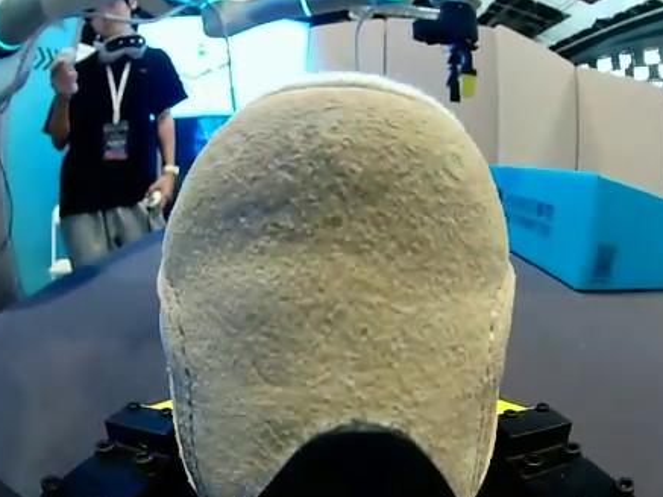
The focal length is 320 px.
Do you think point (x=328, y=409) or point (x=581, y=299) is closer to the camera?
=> point (x=328, y=409)
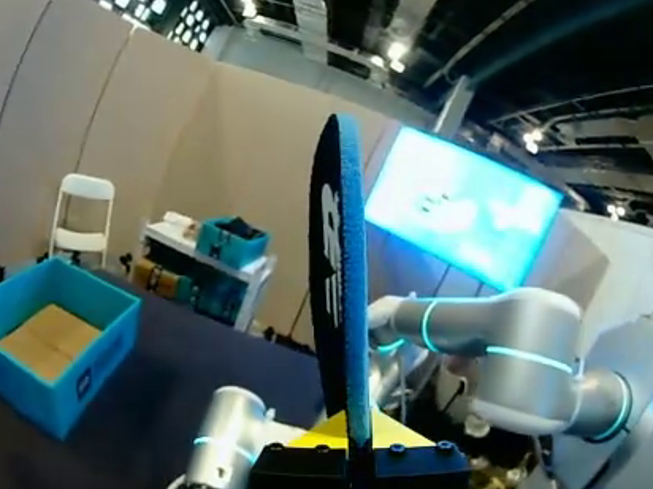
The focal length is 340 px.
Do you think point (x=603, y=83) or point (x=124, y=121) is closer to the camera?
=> point (x=124, y=121)
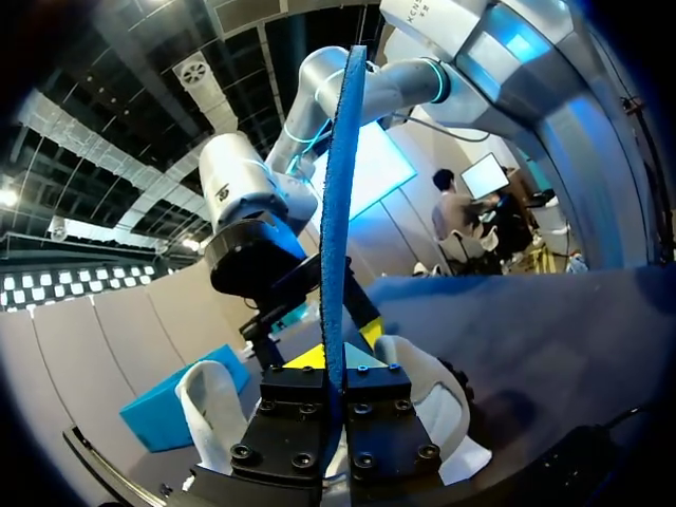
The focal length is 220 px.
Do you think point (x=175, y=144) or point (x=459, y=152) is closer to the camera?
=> point (x=459, y=152)
